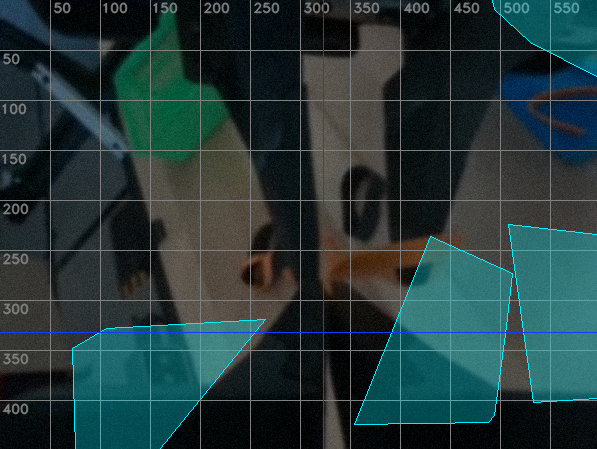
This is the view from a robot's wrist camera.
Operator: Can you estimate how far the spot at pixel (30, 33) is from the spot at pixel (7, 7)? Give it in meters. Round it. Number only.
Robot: 0.03
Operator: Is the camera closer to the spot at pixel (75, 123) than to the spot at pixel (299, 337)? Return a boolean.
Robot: false
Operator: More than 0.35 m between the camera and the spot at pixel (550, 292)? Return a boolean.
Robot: false
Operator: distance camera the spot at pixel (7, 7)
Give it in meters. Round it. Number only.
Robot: 0.49
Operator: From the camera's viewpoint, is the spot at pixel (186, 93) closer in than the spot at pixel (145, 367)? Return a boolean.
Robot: false
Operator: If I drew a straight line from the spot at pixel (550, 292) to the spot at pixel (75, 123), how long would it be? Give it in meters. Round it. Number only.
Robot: 0.64
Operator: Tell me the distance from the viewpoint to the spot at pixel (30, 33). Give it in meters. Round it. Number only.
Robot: 0.51
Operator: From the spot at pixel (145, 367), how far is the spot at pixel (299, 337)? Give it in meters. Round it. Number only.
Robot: 0.31
